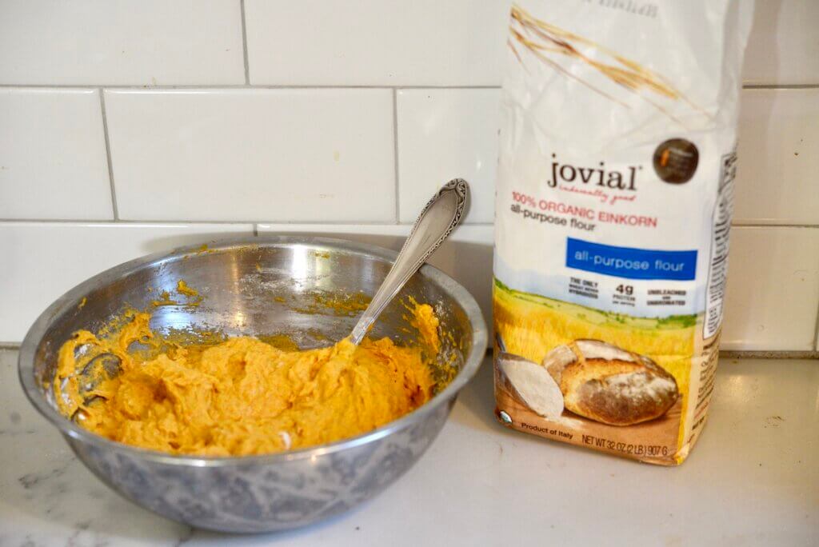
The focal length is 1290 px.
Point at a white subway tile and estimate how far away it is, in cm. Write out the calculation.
Pixel: (253, 153)
Edge pixels: (113, 153), (393, 158)
Apparent size = √((393 - 113)² + (158 - 153)²) = 280 px
True size ≈ 15.6 cm
Distance = focal length × true size / apparent size = 1290 × 15.6 / 280 = 71.9 cm
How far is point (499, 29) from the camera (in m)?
0.68
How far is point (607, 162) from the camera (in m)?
0.59
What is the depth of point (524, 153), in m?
0.61
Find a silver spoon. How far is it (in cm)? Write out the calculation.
Pixel: (417, 247)
Edge pixels: (351, 341), (465, 180)
Apparent size = √((465 - 351)² + (341 - 180)²) = 197 px
True size ≈ 10.6 cm
Distance = focal length × true size / apparent size = 1290 × 10.6 / 197 = 69.4 cm
